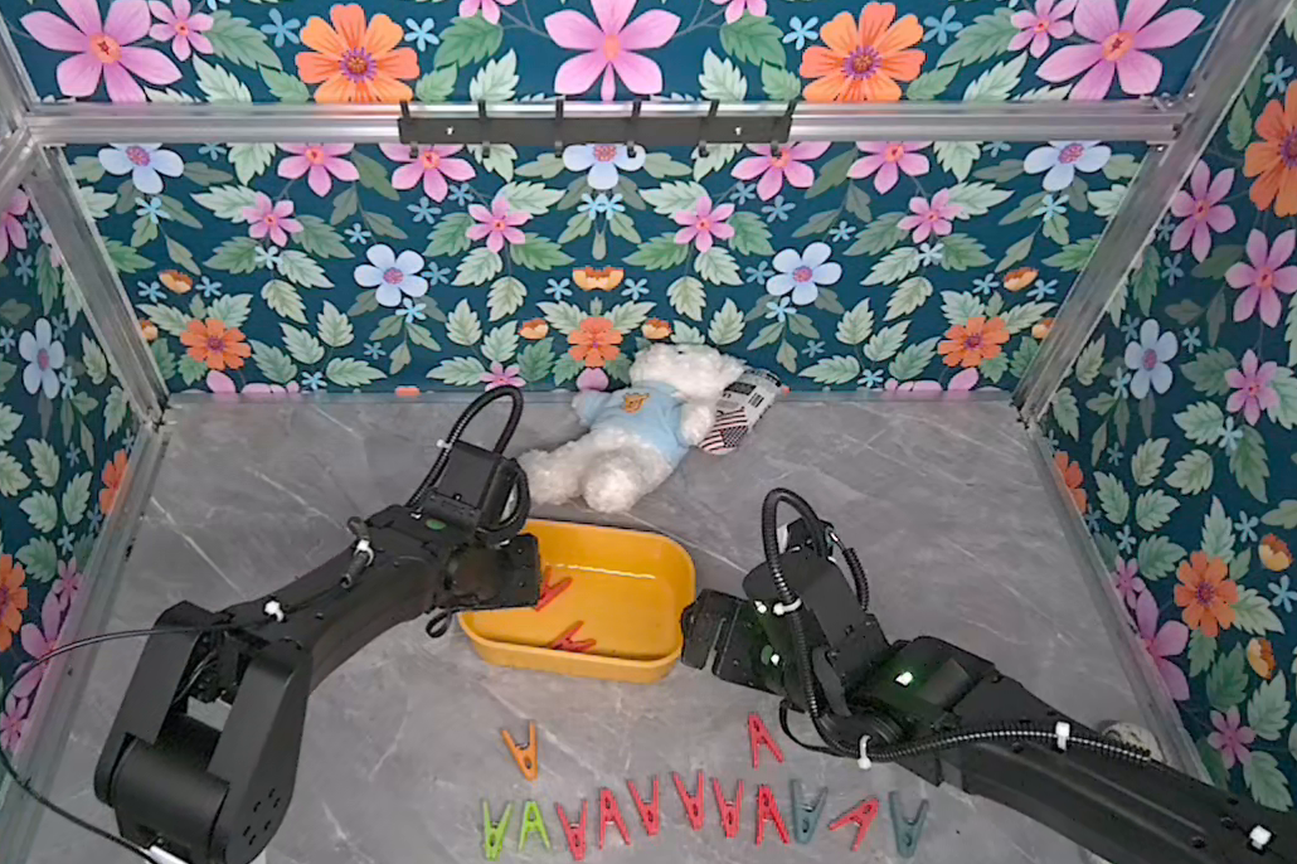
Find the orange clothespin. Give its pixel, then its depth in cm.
(524, 751), 90.9 cm
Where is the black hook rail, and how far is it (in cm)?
(485, 131), 94.1 cm
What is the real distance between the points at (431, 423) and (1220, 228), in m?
0.89
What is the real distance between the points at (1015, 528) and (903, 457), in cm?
15.4
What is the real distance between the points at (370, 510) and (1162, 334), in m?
0.92
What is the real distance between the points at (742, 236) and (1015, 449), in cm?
45.4
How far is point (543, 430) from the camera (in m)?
1.20
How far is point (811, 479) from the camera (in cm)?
114.4
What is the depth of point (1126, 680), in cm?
97.1
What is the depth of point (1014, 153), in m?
0.99
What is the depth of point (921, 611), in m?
1.02
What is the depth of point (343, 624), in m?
0.57
